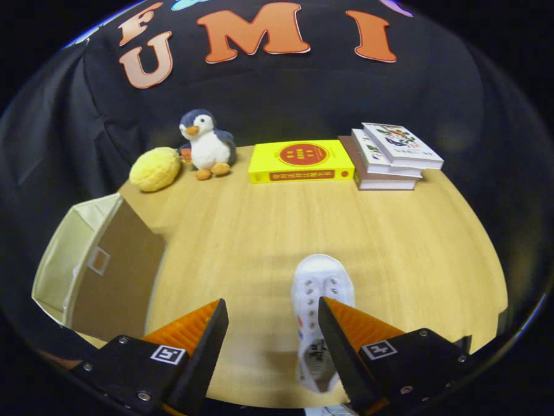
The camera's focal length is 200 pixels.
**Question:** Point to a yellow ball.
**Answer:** (155, 169)

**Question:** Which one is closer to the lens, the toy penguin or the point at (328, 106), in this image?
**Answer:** The toy penguin.

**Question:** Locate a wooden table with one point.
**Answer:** (250, 236)

